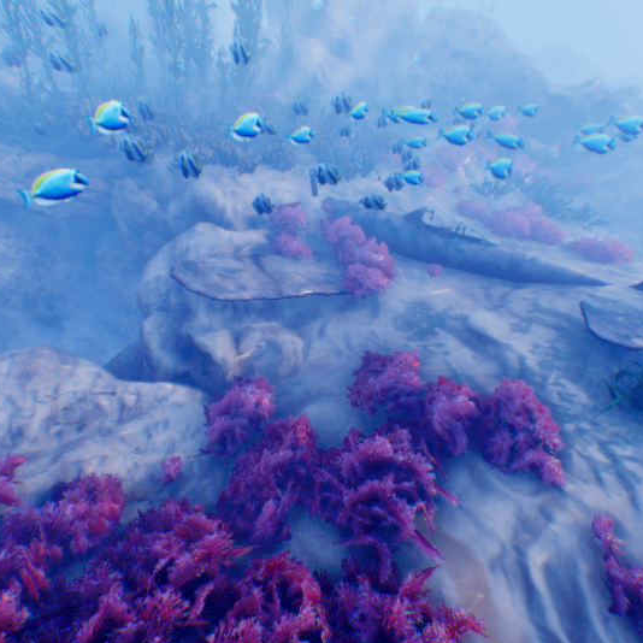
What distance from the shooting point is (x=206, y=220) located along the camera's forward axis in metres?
11.2

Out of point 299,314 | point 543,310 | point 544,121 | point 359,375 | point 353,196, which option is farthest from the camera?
point 544,121

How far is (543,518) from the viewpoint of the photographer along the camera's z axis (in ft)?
14.7

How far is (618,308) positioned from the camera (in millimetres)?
7347

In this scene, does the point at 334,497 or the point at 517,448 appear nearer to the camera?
the point at 334,497

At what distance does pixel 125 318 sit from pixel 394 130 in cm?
1460

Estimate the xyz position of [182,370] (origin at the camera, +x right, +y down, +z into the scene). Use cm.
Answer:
(-291, 101, 820)

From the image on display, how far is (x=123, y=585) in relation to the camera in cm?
355

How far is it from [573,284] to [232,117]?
13176 mm

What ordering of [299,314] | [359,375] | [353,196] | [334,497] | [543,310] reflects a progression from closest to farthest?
[334,497] → [359,375] → [543,310] → [299,314] → [353,196]

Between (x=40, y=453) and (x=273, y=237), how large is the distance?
7203 mm

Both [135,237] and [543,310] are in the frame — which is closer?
[543,310]

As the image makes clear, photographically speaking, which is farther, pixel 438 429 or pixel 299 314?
pixel 299 314

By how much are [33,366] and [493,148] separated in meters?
19.0

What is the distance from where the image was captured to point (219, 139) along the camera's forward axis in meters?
13.4

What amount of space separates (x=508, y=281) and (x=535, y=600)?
7003 millimetres

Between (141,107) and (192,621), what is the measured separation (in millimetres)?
10475

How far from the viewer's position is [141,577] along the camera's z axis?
149 inches

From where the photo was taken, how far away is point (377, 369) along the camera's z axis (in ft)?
21.7

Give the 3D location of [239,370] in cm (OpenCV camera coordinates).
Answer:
(-165, 97, 783)

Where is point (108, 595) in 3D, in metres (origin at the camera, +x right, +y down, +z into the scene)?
(-1.74, 2.24, 3.29)

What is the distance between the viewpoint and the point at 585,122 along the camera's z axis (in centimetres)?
1779

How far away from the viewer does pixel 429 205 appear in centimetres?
1415
